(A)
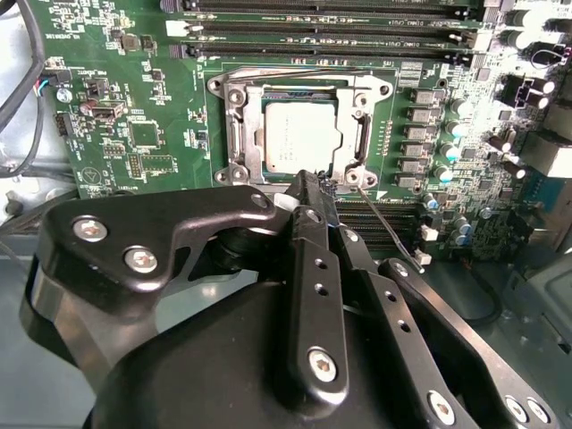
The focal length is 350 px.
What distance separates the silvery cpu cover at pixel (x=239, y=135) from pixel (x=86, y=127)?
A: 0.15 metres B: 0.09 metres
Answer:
B
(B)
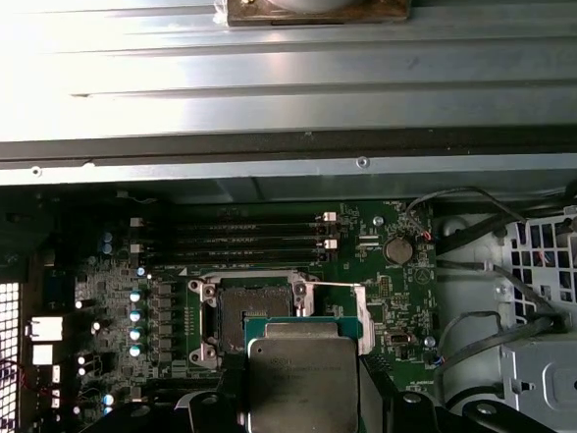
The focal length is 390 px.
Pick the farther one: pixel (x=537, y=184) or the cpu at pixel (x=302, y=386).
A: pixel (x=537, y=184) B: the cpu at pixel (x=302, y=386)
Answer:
A
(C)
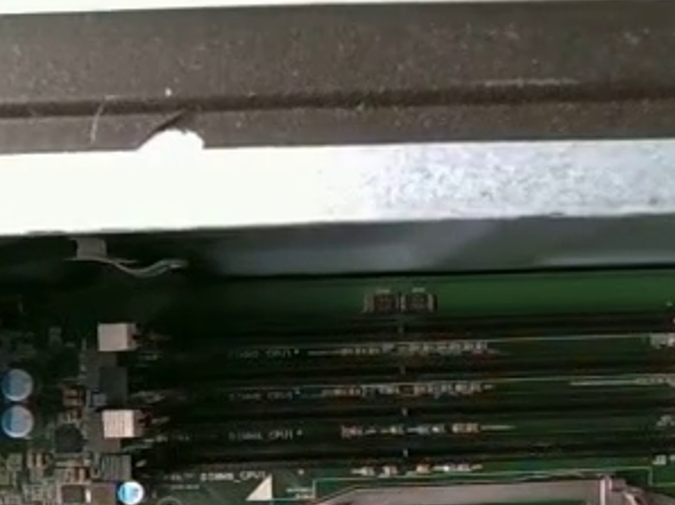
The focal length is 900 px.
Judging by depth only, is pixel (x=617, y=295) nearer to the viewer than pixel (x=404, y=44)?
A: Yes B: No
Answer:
B
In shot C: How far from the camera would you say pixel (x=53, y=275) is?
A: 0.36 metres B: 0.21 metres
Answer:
B
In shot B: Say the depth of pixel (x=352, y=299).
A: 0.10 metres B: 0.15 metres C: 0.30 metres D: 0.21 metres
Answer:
C
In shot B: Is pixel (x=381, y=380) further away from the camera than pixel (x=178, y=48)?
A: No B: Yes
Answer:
A
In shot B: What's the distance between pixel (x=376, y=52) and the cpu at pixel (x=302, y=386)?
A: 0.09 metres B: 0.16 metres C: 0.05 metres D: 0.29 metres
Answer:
D
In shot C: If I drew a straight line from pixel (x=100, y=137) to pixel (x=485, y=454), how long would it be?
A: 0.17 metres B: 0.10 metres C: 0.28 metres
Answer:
A
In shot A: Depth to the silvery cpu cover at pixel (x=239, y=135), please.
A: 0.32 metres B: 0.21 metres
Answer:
B
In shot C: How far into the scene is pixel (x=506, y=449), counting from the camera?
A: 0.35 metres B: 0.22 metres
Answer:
B
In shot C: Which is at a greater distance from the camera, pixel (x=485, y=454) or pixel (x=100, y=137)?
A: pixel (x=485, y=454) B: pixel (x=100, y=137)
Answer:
A
